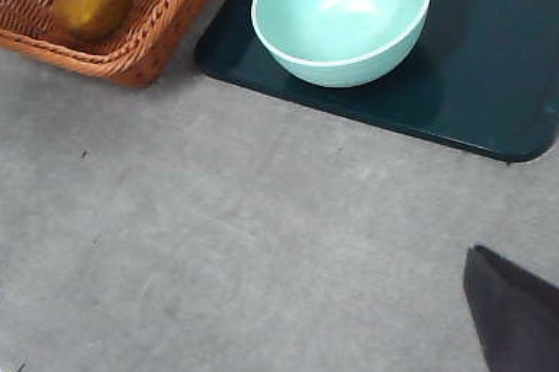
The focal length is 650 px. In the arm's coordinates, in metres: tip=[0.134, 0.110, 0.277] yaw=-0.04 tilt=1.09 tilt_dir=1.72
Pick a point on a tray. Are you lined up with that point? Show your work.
Tray: pixel (511, 57)
Where the gripper would land if lowered straight down: below the image
Offset right in the image ≈ 0.109 m
Offset up in the image ≈ 0.251 m
Image right, in the arm's axes = (cos(yaw), sin(yaw)) = (cos(-0.04), sin(-0.04)) = (0.999, -0.040)
Image up, in the arm's axes = (-sin(yaw), cos(yaw)) = (0.040, 0.999)
Move = offset right × image right + offset up × image up = 0.109 × (0.999, -0.040) + 0.251 × (0.040, 0.999) = (0.119, 0.246) m
New position = tip + move = (0.134, 0.110) + (0.119, 0.246) = (0.253, 0.356) m
Length of the move = √(0.119² + 0.246²) = 0.273 m
Lined up (within 0.02 m)? 0.273 ≥ 0.02, so no
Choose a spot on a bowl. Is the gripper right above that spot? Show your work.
Bowl: pixel (341, 7)
Where the gripper would land if lowered straight down: below the image
Offset right in the image ≈ 0.006 m
Offset up in the image ≈ 0.318 m
Image right, in the arm's axes = (cos(yaw), sin(yaw)) = (cos(-0.04), sin(-0.04)) = (0.999, -0.040)
Image up, in the arm's axes = (-sin(yaw), cos(yaw)) = (0.040, 0.999)
Move = offset right × image right + offset up × image up = 0.006 × (0.999, -0.040) + 0.318 × (0.040, 0.999) = (0.019, 0.317) m
New position = tip + move = (0.134, 0.110) + (0.019, 0.317) = (0.153, 0.427) m
Length of the move = √(0.019² + 0.317²) = 0.318 m
Lined up (within 0.02 m)? 0.318 ≥ 0.02, so no
